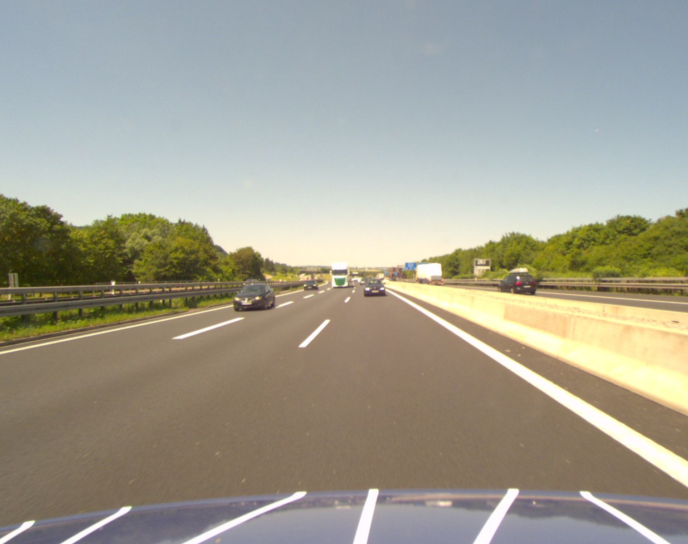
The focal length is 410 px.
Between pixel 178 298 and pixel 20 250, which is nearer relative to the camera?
pixel 178 298

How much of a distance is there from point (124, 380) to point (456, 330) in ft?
27.4

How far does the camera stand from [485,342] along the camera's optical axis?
9654 millimetres

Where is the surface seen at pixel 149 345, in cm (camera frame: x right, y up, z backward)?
(-528, -204, -1172)

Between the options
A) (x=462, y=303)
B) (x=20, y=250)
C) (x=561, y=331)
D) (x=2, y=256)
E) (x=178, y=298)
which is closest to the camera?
(x=561, y=331)

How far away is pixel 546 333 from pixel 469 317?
593 centimetres

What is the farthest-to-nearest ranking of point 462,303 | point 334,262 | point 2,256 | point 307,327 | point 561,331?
point 334,262
point 2,256
point 462,303
point 307,327
point 561,331

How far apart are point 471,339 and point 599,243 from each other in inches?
3192

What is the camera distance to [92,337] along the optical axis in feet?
46.6

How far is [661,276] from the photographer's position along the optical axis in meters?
25.7

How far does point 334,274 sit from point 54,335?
51.7 metres

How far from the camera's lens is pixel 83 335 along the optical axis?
15.5 metres

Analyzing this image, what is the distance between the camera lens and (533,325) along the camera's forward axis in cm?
835

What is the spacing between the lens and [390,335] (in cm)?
1161

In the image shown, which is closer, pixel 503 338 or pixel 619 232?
pixel 503 338

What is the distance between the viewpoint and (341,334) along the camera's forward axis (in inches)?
480

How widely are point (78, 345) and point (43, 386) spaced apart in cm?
582

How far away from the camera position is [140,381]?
7.39 m

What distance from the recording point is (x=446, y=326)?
12968mm

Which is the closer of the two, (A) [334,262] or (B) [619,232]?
(A) [334,262]

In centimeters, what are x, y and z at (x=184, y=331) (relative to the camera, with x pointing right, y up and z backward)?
(-540, -208, -1460)

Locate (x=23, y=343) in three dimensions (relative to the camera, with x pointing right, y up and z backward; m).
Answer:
(-9.50, -2.16, -13.08)

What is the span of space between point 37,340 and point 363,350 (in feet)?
35.3
